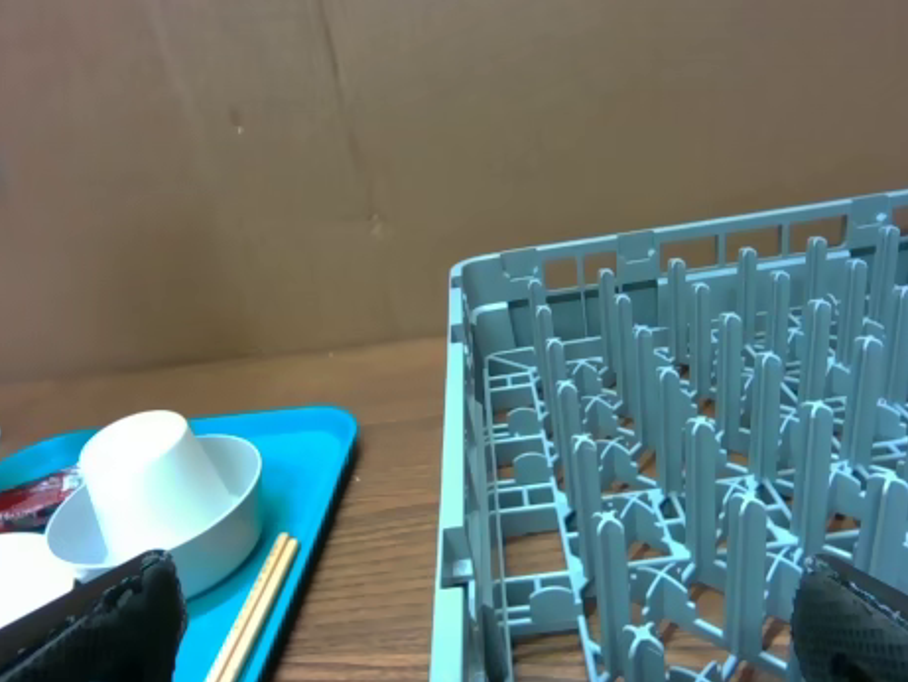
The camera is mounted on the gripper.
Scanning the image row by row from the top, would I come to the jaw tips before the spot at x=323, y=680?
yes
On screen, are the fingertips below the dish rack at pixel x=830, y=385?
yes
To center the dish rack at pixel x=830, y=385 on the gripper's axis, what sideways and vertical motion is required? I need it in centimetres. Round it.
right by 22 cm, down by 12 cm
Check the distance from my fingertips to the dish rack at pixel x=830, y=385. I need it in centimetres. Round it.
39 cm
